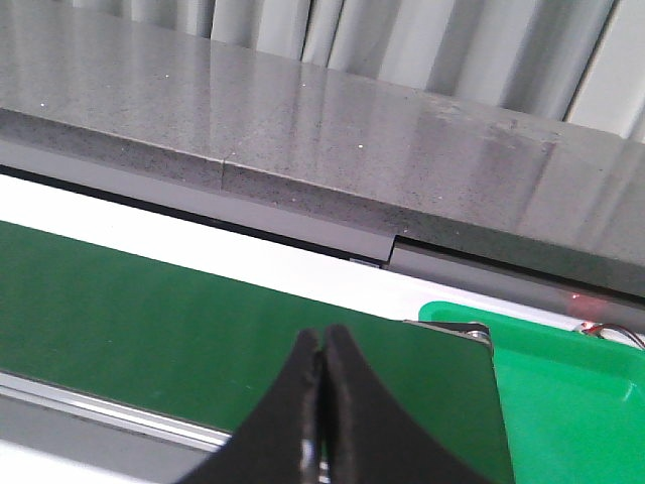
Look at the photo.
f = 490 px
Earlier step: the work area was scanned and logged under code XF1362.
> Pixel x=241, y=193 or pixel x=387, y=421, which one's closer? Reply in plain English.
The nearer one is pixel x=387, y=421.
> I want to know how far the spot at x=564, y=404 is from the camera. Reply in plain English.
Its depth is about 18.9 inches.
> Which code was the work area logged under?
XF1362
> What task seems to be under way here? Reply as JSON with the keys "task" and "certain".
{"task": "unclear, nothing is being held or moved in view", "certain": false}
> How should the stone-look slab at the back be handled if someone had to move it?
Support it well; it may be heavy.
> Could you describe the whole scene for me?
A dark green flat panel and a brighter green tray-like surface sit side by side in front of a long grey, speckled slab. Pale vertical folds or panels show behind the slab, and a blurry dark shape pokes in from the bottom edge.
